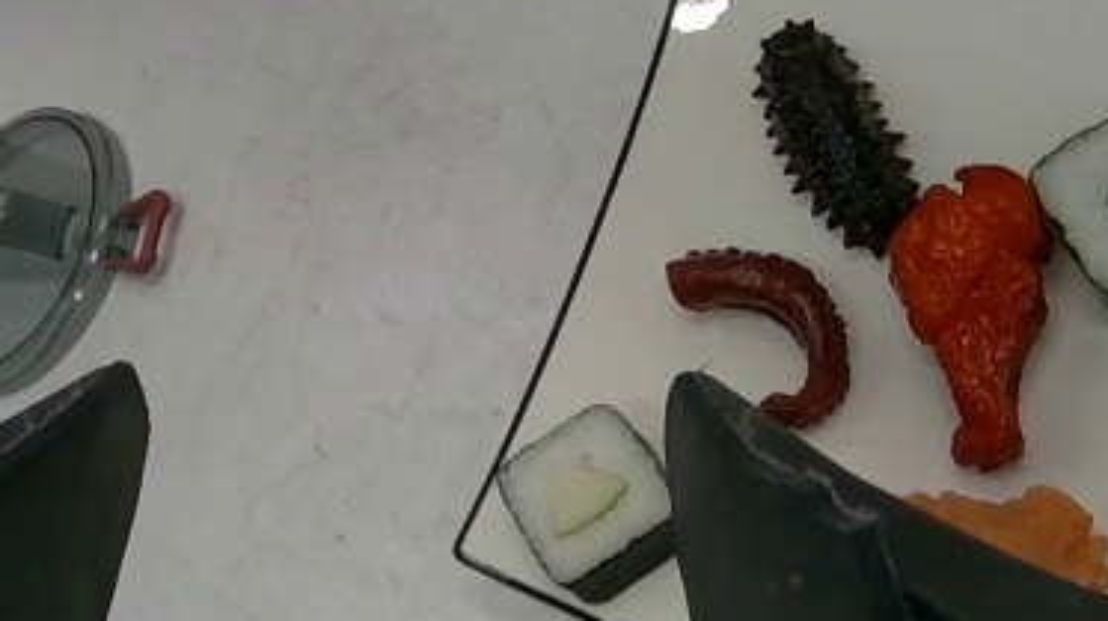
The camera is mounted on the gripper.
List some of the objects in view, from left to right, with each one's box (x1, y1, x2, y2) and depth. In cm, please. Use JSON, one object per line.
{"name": "white sushi roll", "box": [496, 404, 674, 603], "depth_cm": 31.3}
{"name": "black sea cucumber", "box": [755, 21, 918, 256], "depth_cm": 32.2}
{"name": "orange fried chicken", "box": [888, 166, 1052, 469], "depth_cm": 28.0}

